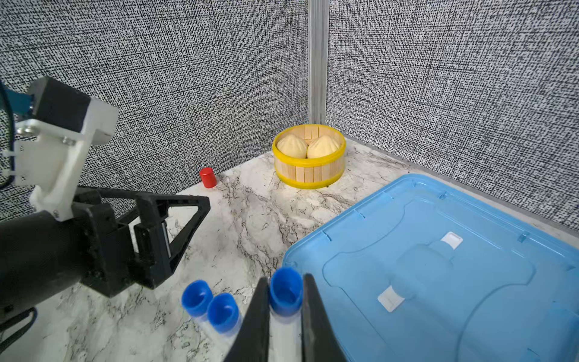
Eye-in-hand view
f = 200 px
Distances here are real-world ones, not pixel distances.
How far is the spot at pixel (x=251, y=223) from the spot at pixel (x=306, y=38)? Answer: Approximately 50.2 centimetres.
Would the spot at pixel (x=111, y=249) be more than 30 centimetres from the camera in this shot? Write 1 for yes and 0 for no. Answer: 0
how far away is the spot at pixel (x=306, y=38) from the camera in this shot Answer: Approximately 57.2 centimetres.
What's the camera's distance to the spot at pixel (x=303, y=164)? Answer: Approximately 39.7 centimetres.
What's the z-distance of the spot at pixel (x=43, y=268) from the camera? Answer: Approximately 13.0 centimetres.
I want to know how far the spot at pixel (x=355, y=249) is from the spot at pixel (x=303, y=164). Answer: Approximately 16.9 centimetres.
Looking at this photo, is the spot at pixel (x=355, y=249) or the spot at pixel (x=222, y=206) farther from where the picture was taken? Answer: The spot at pixel (x=222, y=206).
